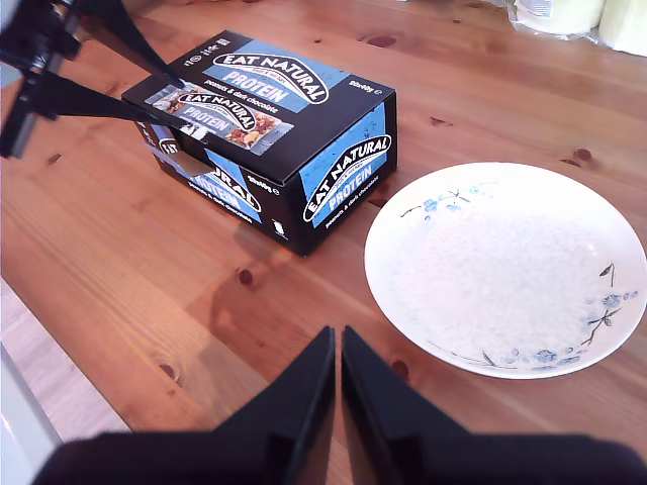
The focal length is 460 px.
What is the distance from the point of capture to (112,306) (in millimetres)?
407

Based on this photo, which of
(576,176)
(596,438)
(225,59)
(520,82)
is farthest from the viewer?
(520,82)

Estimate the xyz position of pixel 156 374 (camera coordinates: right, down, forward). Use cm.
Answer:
(-13.6, 10.1, 35.9)

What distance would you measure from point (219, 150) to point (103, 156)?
0.261 meters

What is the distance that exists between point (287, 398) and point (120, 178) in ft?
1.645

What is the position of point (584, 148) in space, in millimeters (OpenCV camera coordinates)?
(245, -93, 442)

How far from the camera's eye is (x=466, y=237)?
38.4cm

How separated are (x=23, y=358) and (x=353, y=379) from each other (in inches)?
15.56

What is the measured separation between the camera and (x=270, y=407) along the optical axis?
0.086m

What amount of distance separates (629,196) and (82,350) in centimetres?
48.4

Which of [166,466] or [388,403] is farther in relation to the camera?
[388,403]

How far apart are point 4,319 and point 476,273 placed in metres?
0.419

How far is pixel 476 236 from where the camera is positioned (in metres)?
0.383

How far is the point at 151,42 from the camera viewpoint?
73.9cm

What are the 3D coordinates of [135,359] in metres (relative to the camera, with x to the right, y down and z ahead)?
(-0.157, 0.092, 0.370)

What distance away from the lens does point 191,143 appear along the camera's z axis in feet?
1.312

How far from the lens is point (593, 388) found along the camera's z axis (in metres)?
0.304

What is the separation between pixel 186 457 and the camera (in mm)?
54

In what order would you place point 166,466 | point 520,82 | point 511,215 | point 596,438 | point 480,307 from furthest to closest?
point 520,82, point 511,215, point 480,307, point 596,438, point 166,466

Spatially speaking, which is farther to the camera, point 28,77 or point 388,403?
point 28,77

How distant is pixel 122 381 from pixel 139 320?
5.4cm

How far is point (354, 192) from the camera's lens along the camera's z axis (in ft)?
1.371

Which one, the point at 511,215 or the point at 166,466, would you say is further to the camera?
the point at 511,215
